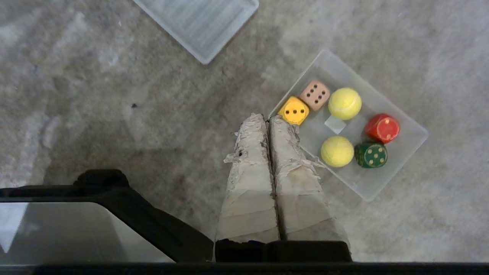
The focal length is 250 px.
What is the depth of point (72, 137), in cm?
57.6
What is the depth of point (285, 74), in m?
0.542
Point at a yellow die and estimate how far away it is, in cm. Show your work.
Position in the image: (294, 110)
Edge pixels: (284, 104), (304, 119)
Span in the image = √((304 − 284)² + (119 − 104)²) = 25 px
Real span ≈ 5.0 cm
Depth = focal length × real span / span in the image = 250 × 5.0 / 25 = 50.0 cm
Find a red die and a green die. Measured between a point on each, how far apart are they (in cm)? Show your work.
Red die: at (382, 128), depth ≈ 48.6 cm
Green die: at (371, 152), depth ≈ 48.9 cm
Difference across the image ≈ 5.2 cm
Depth difference = 48.9 − 48.6 = 0.3 cm
Straight-line distance = √(difference across the image² + depth difference²) = √(5.2² + 0.3²) = 5.2 cm
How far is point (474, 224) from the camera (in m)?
0.541
